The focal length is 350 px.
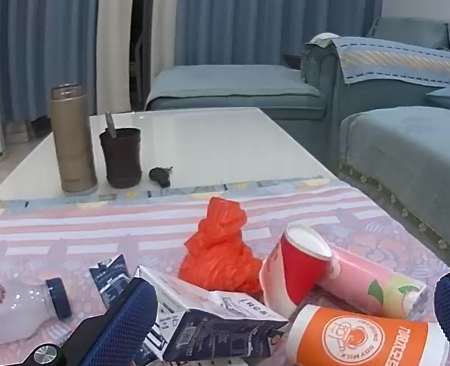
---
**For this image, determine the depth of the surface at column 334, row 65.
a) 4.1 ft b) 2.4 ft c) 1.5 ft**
a

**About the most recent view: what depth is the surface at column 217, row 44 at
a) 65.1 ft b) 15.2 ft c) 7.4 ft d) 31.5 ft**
c

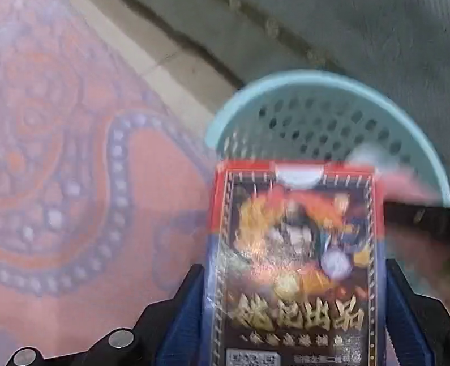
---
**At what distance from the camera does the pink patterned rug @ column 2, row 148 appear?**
0.4 ft

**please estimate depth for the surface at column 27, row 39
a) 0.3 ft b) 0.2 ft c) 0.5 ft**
c

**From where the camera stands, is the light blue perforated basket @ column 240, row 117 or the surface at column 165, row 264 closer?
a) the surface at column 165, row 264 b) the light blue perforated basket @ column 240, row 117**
a

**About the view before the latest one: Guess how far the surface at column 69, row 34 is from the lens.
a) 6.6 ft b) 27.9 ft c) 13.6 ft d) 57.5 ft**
a

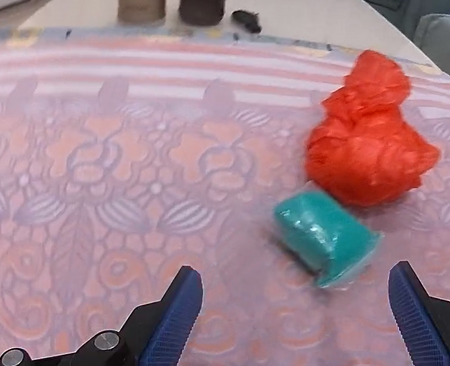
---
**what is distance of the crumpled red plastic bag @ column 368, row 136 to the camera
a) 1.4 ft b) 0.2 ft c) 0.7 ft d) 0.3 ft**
c

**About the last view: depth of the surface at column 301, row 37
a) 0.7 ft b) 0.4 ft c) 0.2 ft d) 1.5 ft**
d

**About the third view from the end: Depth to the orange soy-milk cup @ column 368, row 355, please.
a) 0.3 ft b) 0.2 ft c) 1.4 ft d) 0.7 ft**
d

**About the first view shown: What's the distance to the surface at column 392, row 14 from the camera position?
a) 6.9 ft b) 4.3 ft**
a

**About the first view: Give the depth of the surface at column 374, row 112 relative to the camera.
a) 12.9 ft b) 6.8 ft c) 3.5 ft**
c

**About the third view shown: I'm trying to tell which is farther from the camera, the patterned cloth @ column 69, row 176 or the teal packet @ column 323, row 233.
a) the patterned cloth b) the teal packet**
a

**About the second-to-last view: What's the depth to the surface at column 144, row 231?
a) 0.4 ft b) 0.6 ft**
a

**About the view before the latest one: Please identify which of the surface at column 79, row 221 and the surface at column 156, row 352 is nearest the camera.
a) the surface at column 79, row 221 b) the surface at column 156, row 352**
b

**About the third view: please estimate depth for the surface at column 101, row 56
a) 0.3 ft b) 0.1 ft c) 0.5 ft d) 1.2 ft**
d

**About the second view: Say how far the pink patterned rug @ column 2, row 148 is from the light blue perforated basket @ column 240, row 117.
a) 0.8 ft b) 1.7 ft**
a

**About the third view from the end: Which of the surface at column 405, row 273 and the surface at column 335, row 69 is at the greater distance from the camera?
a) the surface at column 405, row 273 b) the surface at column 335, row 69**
b

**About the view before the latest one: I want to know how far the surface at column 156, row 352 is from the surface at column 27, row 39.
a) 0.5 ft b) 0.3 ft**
a

